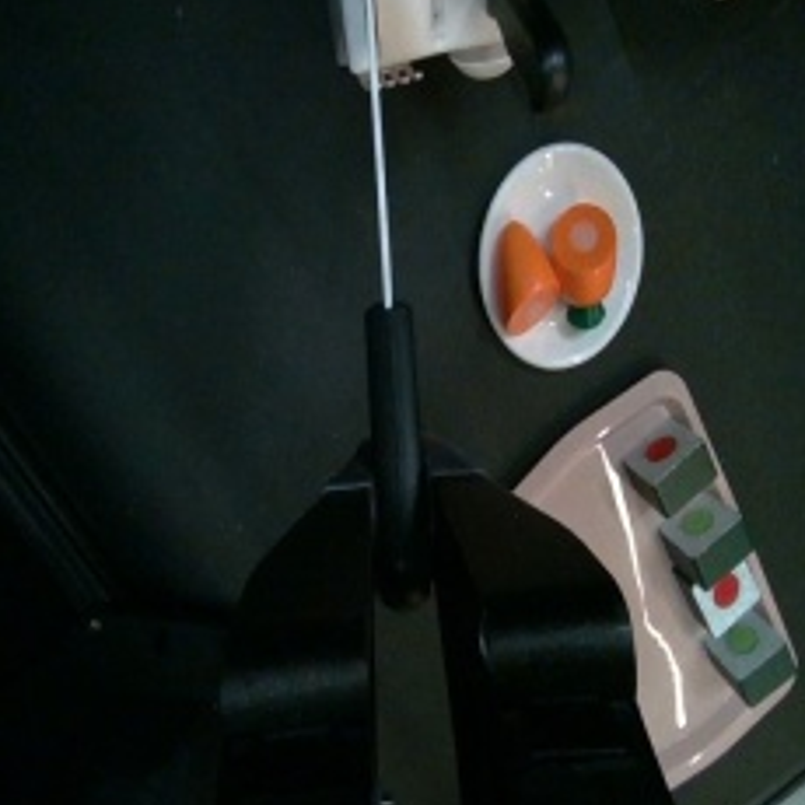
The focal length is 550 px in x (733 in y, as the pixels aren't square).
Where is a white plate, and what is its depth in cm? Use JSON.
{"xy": [551, 180], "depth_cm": 30.6}
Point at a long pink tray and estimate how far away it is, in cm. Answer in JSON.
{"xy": [691, 715], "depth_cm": 38.4}
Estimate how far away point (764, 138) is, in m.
0.313
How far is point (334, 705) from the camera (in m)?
0.070
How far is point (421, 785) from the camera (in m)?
0.387
